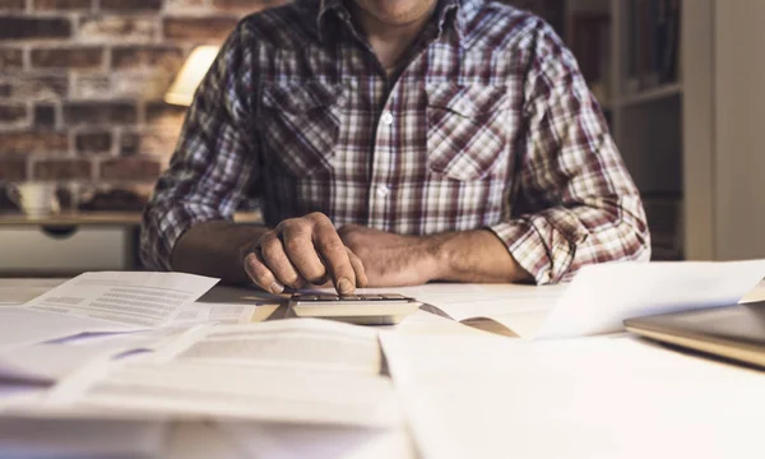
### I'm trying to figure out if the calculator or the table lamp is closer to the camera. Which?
the calculator

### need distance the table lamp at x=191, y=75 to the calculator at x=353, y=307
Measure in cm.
about 186 centimeters

